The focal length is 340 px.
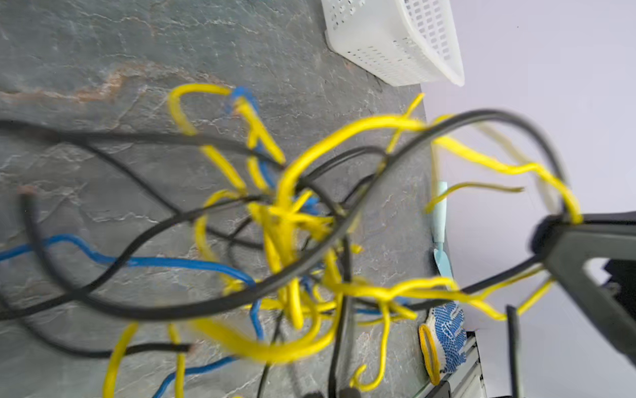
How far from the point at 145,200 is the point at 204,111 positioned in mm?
79

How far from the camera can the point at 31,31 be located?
174 mm

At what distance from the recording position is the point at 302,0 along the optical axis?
15.40 inches

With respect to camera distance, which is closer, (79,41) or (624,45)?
(79,41)

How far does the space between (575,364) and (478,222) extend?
0.288m

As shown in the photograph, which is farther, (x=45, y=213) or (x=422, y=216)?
(x=422, y=216)

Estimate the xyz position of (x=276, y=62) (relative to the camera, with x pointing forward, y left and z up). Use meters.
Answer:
(0.328, 0.039, 0.119)

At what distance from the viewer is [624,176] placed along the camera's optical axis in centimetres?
57.4

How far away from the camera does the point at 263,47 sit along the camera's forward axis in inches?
12.54

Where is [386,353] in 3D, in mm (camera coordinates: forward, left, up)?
(381, -79, -165)

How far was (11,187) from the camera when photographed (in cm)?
15.3

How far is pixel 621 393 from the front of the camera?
22.12 inches

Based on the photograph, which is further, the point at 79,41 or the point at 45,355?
the point at 79,41

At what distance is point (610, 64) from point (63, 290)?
0.803m

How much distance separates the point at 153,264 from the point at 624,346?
0.721 ft

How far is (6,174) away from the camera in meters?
0.153

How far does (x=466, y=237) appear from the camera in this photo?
2.276ft

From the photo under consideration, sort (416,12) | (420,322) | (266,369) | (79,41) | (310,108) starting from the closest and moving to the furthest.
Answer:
1. (79,41)
2. (266,369)
3. (310,108)
4. (420,322)
5. (416,12)

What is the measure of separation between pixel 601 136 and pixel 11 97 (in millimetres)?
771

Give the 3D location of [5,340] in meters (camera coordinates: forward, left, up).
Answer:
(0.140, 0.128, -0.054)

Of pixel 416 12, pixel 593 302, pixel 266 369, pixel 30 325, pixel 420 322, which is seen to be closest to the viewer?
pixel 593 302

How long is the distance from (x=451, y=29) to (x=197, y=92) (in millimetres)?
443

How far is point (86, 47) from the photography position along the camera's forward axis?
0.193 meters
